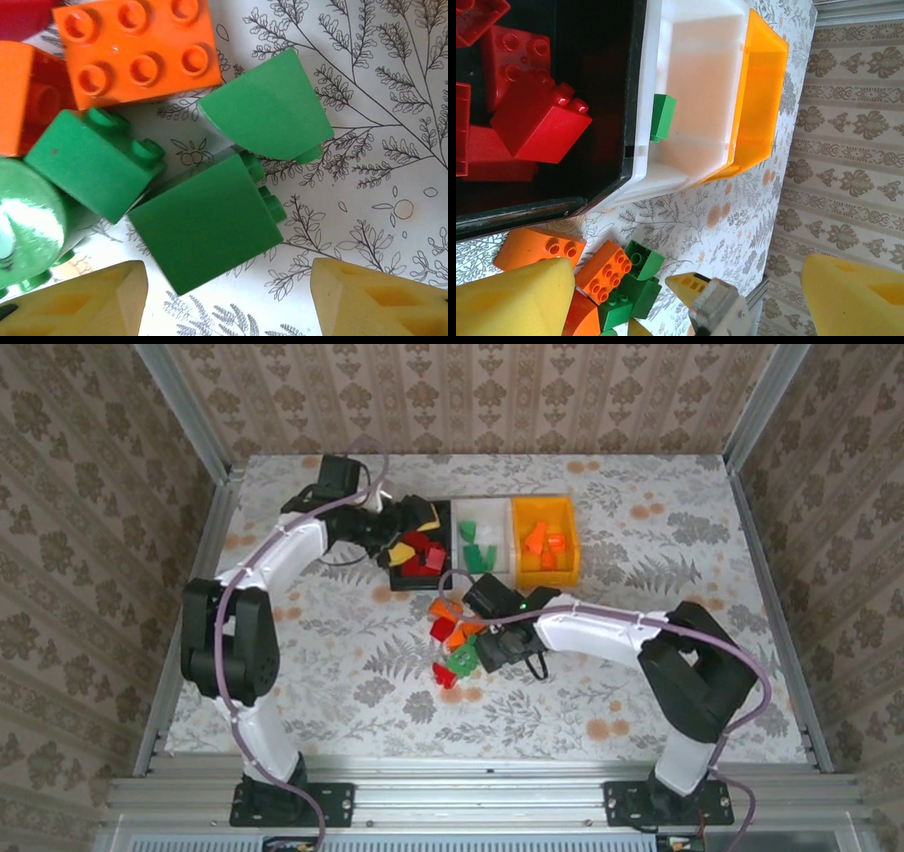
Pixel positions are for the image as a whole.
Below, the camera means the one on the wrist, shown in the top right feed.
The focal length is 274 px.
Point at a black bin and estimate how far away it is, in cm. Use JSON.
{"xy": [526, 213], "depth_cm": 15.8}
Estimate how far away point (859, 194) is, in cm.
65.1
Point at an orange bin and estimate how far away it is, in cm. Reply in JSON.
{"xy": [763, 92], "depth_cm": 34.8}
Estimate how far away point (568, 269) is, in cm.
9.1
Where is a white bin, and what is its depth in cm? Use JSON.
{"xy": [700, 77], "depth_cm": 26.2}
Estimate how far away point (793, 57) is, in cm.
57.9
